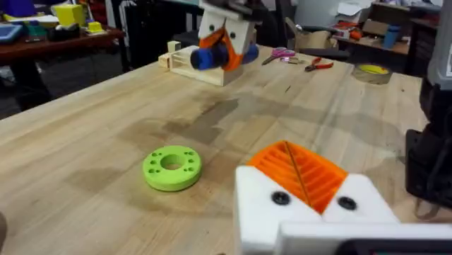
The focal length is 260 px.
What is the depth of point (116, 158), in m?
0.425
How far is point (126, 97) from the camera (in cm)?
60.7
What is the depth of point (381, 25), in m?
2.289
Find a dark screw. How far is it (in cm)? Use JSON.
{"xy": [280, 197], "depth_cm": 11.4}
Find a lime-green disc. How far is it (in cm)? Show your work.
Position in the image: (171, 165)
Opposite edges: (143, 168), (200, 168)
Size in pixels = 200 - 143 = 57 px
Actual size: about 8.4 cm
Depth = focal length * actual size / size in pixels = 260 * 8.4 / 57 = 38.3 cm
